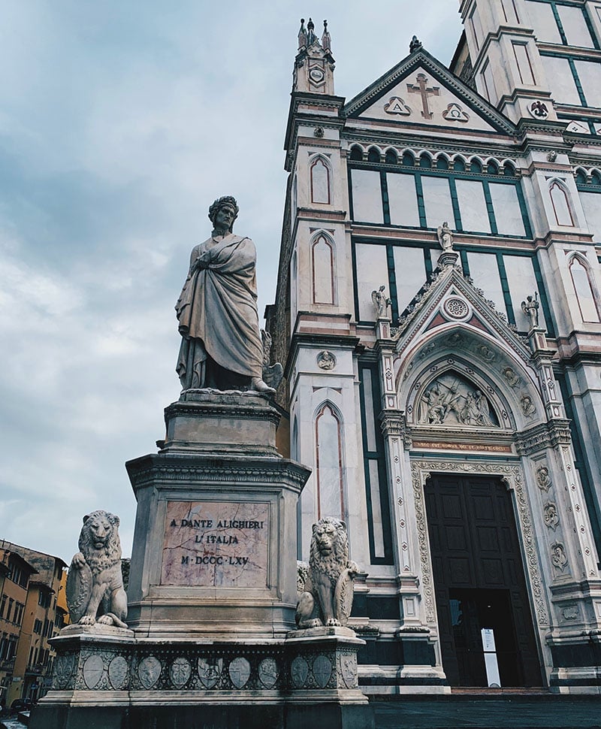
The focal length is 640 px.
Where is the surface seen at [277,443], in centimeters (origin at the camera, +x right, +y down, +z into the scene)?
(-65, 226, 1833)

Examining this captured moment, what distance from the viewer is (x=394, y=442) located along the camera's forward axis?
53.1 feet

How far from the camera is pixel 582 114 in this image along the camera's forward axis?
23.9m

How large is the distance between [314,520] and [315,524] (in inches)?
301

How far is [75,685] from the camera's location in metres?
5.79

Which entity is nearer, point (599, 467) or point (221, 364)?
point (221, 364)

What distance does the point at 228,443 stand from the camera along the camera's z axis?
26.4 ft

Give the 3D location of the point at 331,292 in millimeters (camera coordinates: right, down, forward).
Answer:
(866, -1992, 17875)

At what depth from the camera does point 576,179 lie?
72.3ft

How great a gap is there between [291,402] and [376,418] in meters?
2.40

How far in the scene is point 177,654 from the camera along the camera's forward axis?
20.8 feet

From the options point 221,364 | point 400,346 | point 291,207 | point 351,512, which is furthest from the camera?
point 291,207

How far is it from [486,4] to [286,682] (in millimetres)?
27543

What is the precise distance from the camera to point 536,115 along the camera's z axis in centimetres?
2244

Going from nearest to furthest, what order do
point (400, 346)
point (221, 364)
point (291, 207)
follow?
point (221, 364)
point (400, 346)
point (291, 207)

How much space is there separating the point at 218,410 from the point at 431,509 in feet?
32.0

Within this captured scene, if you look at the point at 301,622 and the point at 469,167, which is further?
the point at 469,167

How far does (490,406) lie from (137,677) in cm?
1399

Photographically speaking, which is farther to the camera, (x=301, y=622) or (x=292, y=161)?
(x=292, y=161)

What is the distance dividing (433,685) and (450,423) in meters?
6.71

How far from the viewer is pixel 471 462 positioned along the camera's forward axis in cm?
1709

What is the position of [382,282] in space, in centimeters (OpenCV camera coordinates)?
(239, -239, 1888)

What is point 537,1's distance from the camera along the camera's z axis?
26.6m
